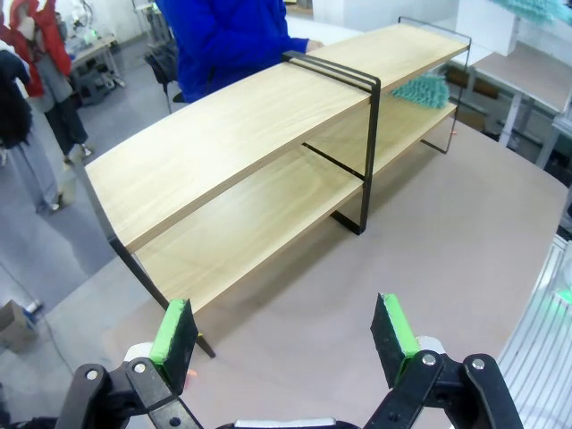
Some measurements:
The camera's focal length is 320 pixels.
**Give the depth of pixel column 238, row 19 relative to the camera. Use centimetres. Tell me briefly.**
Roughly 72.7 cm from the viewpoint.

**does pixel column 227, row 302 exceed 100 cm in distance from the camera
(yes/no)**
No.

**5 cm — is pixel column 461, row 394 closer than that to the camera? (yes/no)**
No.

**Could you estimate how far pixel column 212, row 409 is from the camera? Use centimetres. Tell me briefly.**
Maybe 49.3 cm.

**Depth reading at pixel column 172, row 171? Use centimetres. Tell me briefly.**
Around 37.8 cm.

